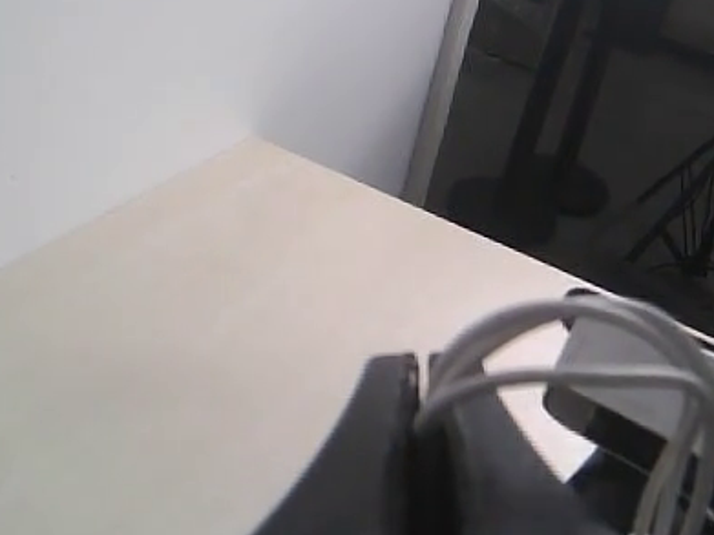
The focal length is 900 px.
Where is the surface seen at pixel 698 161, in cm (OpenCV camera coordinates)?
(89.3, -27.5, 229.7)

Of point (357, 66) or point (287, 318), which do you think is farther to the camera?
point (357, 66)

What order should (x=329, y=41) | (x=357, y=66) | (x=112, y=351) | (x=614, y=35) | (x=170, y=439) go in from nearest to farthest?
1. (x=170, y=439)
2. (x=112, y=351)
3. (x=329, y=41)
4. (x=357, y=66)
5. (x=614, y=35)

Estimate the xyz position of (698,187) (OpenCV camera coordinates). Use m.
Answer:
(0.867, -0.203, 2.235)

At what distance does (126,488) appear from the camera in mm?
580

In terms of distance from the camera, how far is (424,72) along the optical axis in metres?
1.398

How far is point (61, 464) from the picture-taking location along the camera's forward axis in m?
0.585

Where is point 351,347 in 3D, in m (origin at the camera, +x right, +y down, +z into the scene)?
(-0.004, 0.064, 0.728)

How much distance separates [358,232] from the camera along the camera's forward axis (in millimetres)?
873

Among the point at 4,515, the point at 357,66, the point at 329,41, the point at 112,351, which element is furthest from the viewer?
the point at 357,66

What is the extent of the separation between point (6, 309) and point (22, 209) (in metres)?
0.080

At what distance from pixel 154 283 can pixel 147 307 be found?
31 millimetres

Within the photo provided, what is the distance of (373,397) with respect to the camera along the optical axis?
0.103 m

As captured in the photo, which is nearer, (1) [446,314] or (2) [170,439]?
(2) [170,439]

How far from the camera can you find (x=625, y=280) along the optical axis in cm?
218.9

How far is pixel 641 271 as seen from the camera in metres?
2.236

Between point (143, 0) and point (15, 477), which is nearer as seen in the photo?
point (15, 477)

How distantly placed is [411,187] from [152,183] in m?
0.751

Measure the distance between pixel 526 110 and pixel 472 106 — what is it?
2.011 feet

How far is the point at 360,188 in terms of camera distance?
3.101 ft

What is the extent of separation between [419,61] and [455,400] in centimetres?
130.1

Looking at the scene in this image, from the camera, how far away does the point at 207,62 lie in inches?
33.18

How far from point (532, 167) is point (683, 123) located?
3.062 ft
